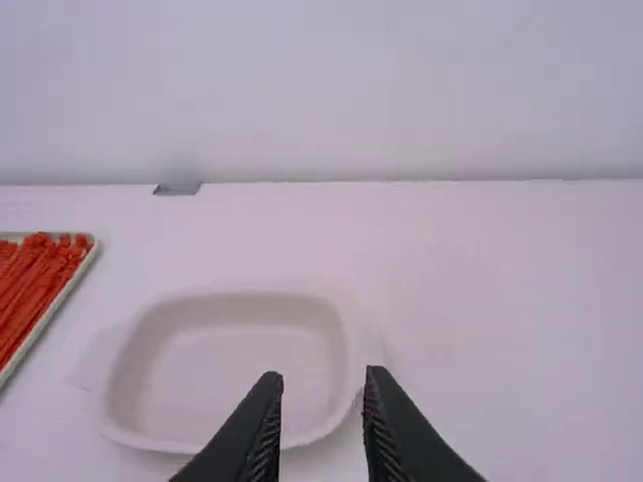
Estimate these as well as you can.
Q: Does the camera see the white dish at (216,299) at a greater distance than the surface at (247,186)?
A: No
Q: Please tell me the depth of the surface at (359,352) as seen from the camera. (in inches)
A: Its depth is about 12.2 inches.
Q: For the log: distance between the surface at (359,352) and the white dish at (216,299) in inches?
A: Somewhere around 5.6 inches.
Q: how far apart the surface at (409,394) and the surface at (247,186)
(in inches)
A: 14.7 inches or so.
Q: How far into the scene is the surface at (513,364), counting from the camera in inches?
A: About 13.2 inches.
